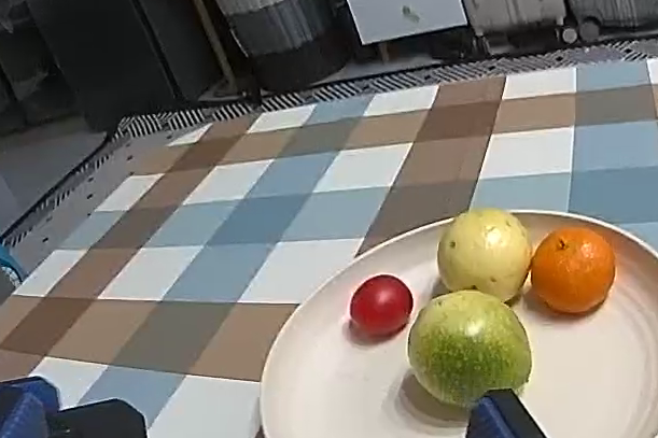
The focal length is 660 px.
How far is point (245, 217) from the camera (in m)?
0.54
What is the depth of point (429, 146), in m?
0.53
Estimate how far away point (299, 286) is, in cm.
42.6
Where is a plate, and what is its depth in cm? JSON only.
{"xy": [353, 428], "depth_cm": 30.0}
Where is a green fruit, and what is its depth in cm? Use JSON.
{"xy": [467, 347], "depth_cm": 26.4}
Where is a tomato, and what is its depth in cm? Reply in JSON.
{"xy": [383, 302], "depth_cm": 33.6}
